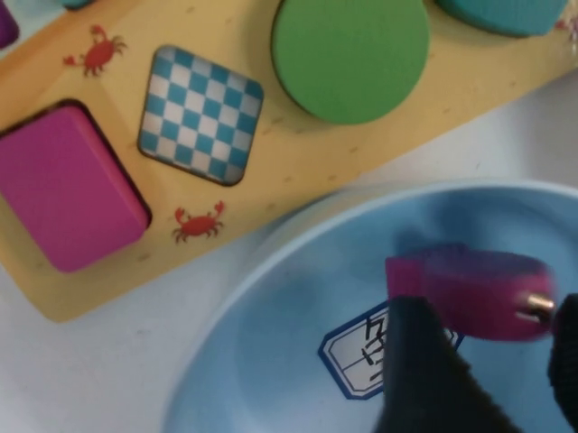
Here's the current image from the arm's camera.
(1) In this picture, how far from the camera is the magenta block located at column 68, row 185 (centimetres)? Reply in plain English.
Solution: From where the picture was taken, the magenta block located at column 68, row 185 is about 12.6 centimetres away.
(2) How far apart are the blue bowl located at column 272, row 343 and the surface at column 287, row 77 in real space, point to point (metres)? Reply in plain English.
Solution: The real-world distance between the blue bowl located at column 272, row 343 and the surface at column 287, row 77 is approximately 0.073 metres.
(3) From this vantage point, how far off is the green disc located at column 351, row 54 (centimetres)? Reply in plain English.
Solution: The z-distance from the camera to the green disc located at column 351, row 54 is 12.3 centimetres.
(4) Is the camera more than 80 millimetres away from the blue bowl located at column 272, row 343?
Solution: yes
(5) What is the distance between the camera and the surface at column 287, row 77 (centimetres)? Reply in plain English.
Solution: Relative to the camera, the surface at column 287, row 77 sits at a depth of 12.4 centimetres.
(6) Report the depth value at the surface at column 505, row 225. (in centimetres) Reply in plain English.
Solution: From where the picture was taken, the surface at column 505, row 225 is about 13.9 centimetres away.
